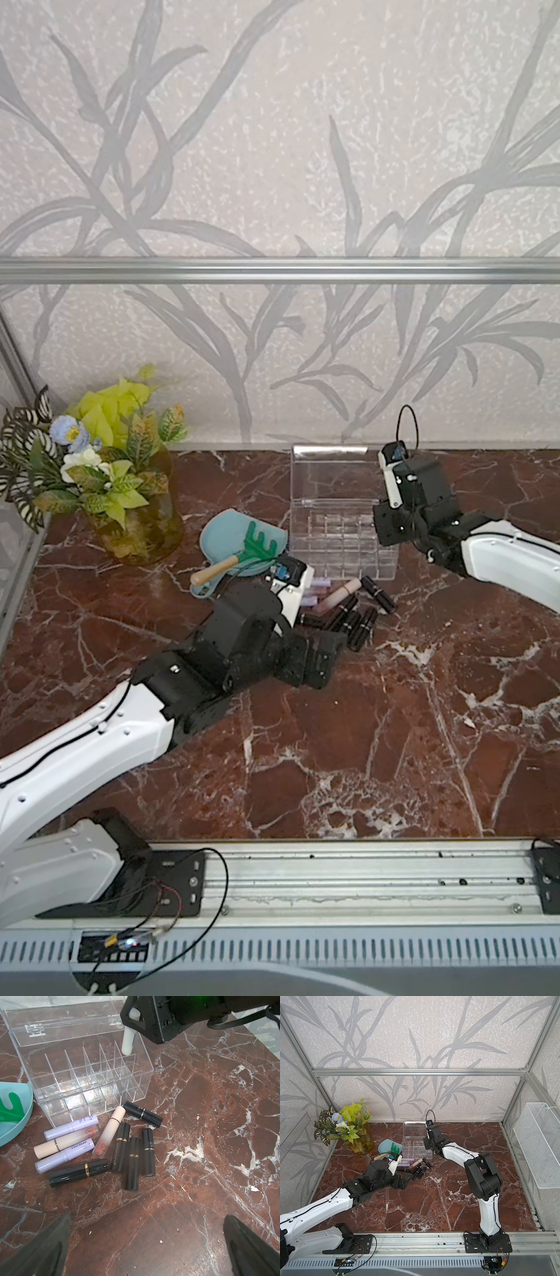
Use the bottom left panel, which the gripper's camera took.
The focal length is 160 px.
forward end effector travel left to the white lipstick located at 128,1042 ... 0.238 metres
left or right from the jaws to the white lipstick located at 128,1042 ... Left
